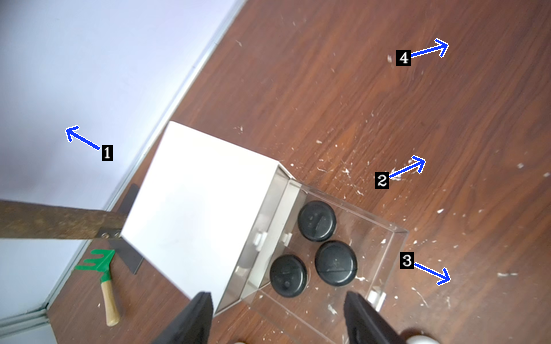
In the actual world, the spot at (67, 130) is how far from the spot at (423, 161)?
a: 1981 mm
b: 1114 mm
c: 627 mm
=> c: 627 mm
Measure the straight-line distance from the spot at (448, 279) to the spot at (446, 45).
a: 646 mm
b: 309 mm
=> b: 309 mm
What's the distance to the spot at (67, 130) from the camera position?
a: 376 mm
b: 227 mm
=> a: 376 mm
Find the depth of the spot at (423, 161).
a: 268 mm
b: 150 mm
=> a: 268 mm
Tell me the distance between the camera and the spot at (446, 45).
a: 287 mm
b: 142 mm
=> a: 287 mm
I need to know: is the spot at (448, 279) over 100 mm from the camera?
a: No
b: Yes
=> b: Yes
